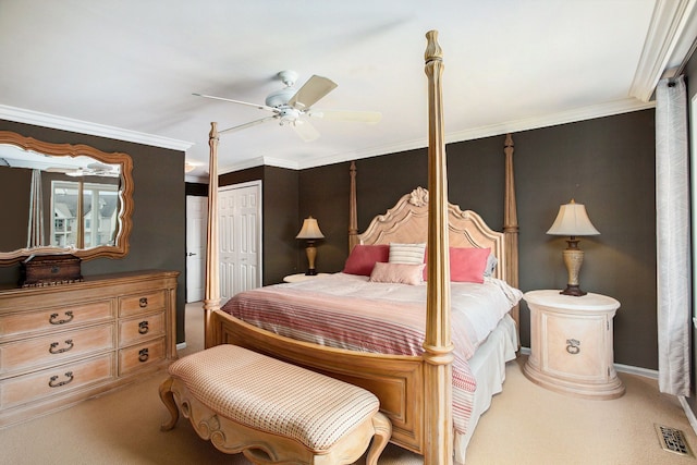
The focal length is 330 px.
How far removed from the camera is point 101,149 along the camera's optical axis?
134 inches

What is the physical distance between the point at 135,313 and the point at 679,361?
426 centimetres

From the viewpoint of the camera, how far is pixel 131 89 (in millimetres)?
2502

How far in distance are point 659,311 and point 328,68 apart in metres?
2.86

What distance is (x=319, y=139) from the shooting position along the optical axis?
13.3 feet

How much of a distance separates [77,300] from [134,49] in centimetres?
202

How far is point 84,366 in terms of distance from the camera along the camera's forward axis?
8.93ft

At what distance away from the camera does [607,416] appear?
228 cm

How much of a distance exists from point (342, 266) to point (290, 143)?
1.84 meters

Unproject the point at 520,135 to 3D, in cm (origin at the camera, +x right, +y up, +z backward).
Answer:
(175, 99, -340)

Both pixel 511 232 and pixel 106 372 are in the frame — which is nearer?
pixel 106 372

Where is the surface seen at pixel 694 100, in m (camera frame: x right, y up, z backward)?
(2.20, 0.84, -2.12)

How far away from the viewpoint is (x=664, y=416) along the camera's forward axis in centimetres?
226

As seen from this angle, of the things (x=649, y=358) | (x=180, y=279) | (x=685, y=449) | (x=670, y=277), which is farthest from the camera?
(x=180, y=279)

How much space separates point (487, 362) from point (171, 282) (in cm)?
296

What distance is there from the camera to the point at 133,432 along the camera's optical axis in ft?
7.22

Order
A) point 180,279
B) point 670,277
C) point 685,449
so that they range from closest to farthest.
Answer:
point 685,449 → point 670,277 → point 180,279

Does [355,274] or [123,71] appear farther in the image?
[355,274]

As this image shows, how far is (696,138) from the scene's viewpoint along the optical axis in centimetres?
215

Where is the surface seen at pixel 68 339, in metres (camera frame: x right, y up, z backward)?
(-2.24, -0.85, -2.66)

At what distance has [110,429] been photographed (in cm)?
225

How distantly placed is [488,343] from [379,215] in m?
2.28

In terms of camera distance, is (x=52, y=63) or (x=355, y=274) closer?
(x=52, y=63)
